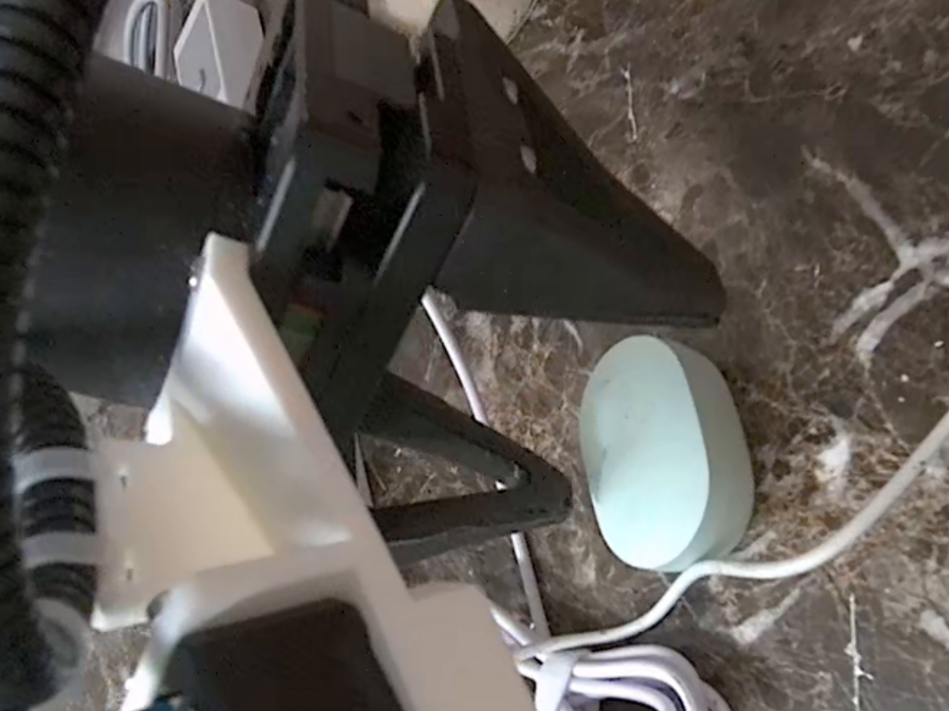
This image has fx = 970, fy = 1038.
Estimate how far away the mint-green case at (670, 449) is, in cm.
25.7
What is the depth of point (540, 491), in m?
0.249
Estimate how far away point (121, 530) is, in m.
0.143
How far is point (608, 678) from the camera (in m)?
0.267
